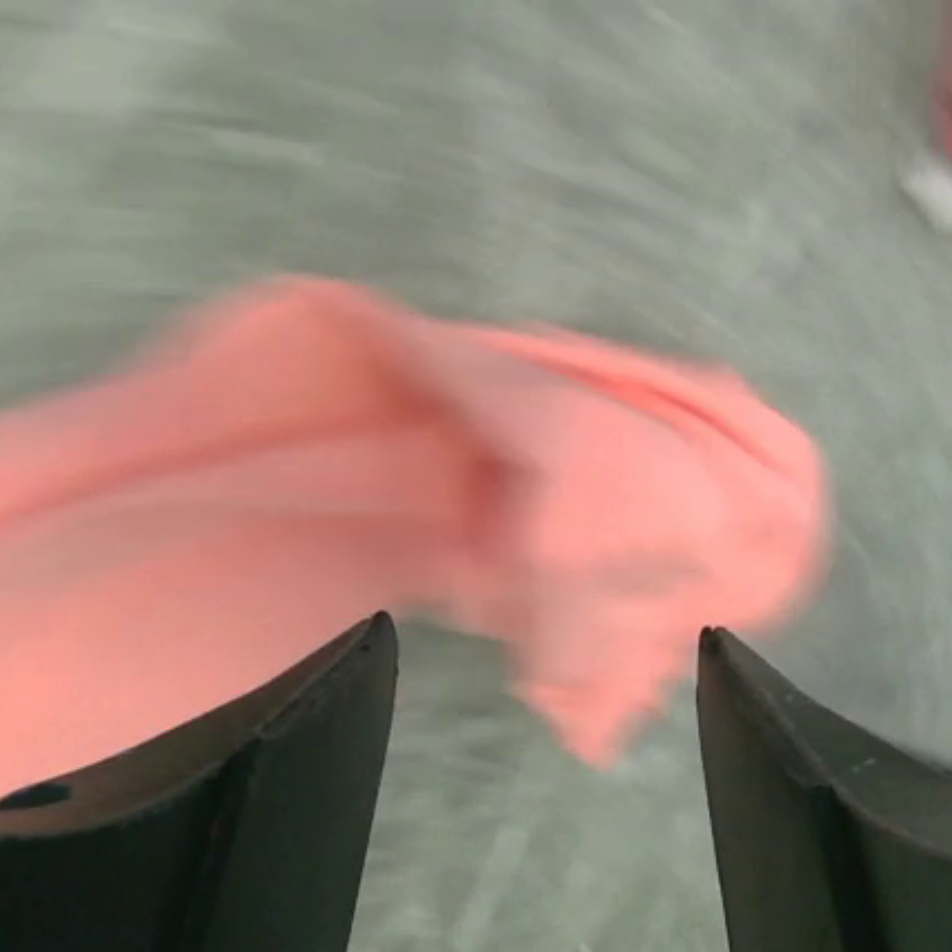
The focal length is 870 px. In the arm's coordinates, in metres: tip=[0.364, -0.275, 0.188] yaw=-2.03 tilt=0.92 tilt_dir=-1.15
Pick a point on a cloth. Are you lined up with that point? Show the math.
Cloth: pixel (105, 557)
Spot straight below the gripper: (229, 503)
Gap right in the picture ≈ -0.036 m
Gap up in the picture ≈ -0.012 m
Picture right, in the arm's axes = (cos(yaw), sin(yaw)) = (cos(-2.03), sin(-2.03)) = (-0.443, -0.896)
Picture up, in the arm's axes = (-sin(yaw), cos(yaw)) = (0.896, -0.443)
Move = gap right · picture right + gap up · picture up = -0.036 · (-0.443, -0.896) + (-0.012) · (0.896, -0.443) = (0.005, 0.038) m
New position = tip + move = (0.364, -0.275) + (0.005, 0.038) = (0.369, -0.237) m
Distance to move = √(0.005² + 0.038²) = 0.038 m
Lined up (within 0.02 m)? 0.038 ≥ 0.02, so no
